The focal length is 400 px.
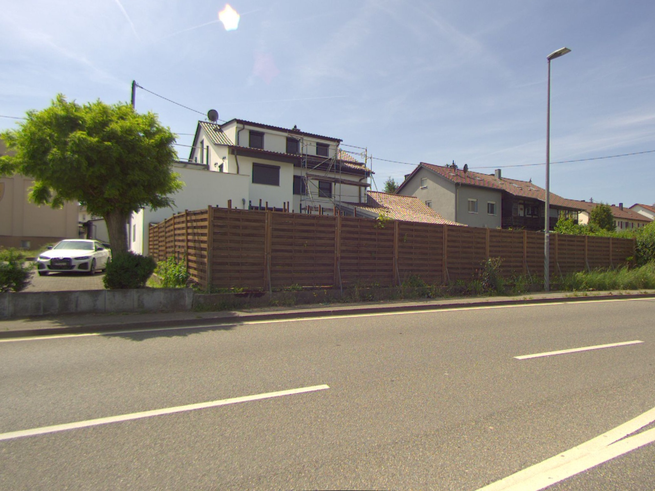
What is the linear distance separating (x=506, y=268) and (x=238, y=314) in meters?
9.67

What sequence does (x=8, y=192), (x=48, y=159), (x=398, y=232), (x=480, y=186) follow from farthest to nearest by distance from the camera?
1. (x=8, y=192)
2. (x=480, y=186)
3. (x=398, y=232)
4. (x=48, y=159)

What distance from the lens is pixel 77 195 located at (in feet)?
28.9

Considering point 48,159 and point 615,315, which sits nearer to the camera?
point 48,159

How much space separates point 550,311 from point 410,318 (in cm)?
377

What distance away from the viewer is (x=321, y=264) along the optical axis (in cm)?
1033

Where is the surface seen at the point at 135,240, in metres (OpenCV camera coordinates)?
(-9.59, -0.23, 20.75)

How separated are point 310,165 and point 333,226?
18073 millimetres

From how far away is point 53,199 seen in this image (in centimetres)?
962

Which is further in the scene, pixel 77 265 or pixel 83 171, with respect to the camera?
pixel 77 265

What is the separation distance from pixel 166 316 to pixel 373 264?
5508mm

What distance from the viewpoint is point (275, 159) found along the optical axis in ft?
81.3

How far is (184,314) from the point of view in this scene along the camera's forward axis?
7801mm

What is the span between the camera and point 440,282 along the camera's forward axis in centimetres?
1202

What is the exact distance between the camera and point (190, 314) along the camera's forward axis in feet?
25.6

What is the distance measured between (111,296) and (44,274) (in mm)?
9195

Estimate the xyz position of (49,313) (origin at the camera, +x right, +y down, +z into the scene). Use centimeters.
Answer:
(-516, 122, 779)

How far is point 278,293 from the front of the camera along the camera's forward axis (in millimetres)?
9521

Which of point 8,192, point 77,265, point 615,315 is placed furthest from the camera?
point 8,192

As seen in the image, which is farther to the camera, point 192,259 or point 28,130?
point 192,259

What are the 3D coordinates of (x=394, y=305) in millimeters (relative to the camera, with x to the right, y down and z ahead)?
(1600, 1362, 9517)

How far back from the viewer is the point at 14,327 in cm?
658

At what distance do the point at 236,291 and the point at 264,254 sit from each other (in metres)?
1.09
